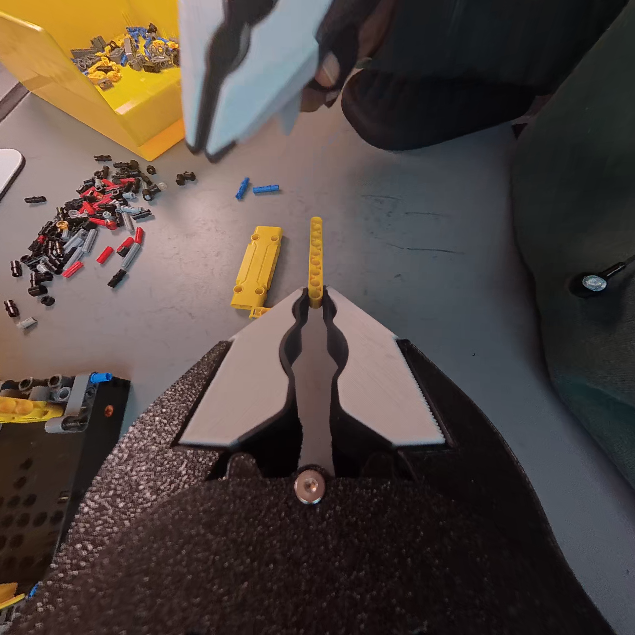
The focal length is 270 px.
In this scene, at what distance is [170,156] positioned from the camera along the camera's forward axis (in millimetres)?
275

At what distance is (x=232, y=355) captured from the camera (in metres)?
0.090

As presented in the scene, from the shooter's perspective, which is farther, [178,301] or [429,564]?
[178,301]

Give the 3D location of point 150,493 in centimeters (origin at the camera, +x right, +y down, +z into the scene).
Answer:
(-3.4, 3.6, 5.4)

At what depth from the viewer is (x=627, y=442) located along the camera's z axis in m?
0.124

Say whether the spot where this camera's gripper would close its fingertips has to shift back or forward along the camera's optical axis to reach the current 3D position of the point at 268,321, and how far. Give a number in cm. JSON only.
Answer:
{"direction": "back", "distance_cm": 4.6}

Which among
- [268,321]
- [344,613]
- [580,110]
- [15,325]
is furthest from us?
[15,325]

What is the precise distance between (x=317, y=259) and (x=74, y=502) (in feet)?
0.566

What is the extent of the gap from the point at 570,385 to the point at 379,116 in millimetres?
261

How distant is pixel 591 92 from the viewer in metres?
0.154

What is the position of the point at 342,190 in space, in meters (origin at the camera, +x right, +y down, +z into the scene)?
(0.022, -0.114, 0.239)

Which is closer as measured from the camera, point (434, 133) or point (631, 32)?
point (631, 32)

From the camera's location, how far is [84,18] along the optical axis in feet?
1.165

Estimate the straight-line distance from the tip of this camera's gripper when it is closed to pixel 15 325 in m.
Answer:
0.234

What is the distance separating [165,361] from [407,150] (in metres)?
0.278

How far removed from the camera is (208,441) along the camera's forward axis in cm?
6.4

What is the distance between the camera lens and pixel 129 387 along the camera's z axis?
0.175m

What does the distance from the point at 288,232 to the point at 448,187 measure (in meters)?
0.144

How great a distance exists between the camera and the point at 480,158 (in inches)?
9.55

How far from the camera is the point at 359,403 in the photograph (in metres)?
0.074

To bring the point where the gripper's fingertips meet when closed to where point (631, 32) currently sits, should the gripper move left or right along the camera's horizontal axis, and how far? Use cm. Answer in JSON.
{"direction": "right", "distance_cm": 16.1}

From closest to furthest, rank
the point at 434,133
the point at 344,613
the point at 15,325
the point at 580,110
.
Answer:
1. the point at 344,613
2. the point at 580,110
3. the point at 15,325
4. the point at 434,133

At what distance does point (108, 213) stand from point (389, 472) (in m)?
0.294

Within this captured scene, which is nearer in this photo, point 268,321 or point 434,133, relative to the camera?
point 268,321

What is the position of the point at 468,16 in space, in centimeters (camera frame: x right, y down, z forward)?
(11.5, -22.8, 20.2)

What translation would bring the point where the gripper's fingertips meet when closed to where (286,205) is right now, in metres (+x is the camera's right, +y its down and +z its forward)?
(-0.028, -0.085, 0.083)

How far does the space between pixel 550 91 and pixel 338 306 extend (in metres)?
0.339
